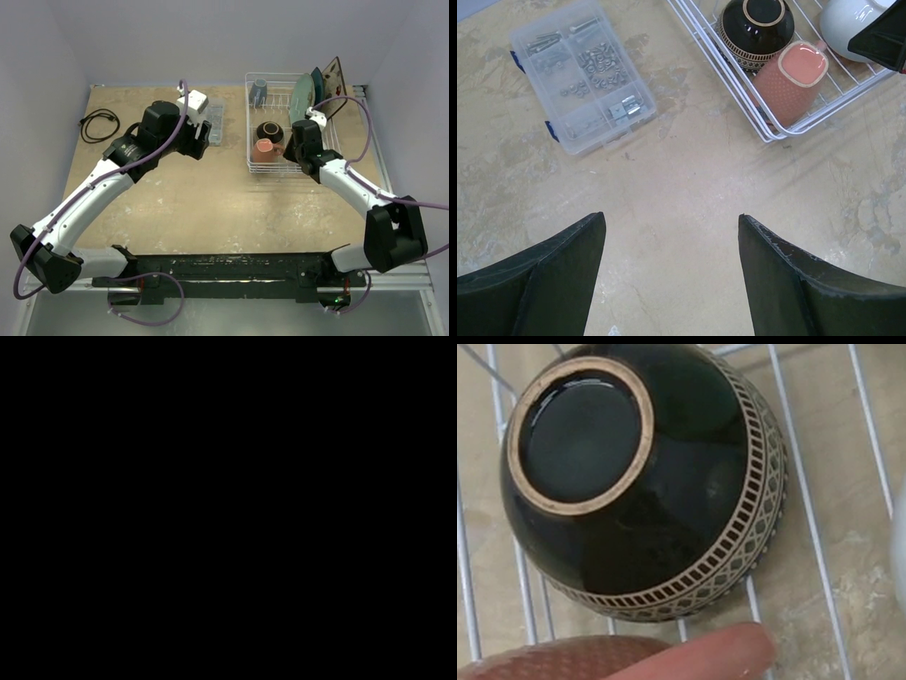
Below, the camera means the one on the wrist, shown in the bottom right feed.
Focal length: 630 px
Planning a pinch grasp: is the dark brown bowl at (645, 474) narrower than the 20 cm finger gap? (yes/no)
Yes.
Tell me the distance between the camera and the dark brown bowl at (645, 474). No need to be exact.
20 cm.
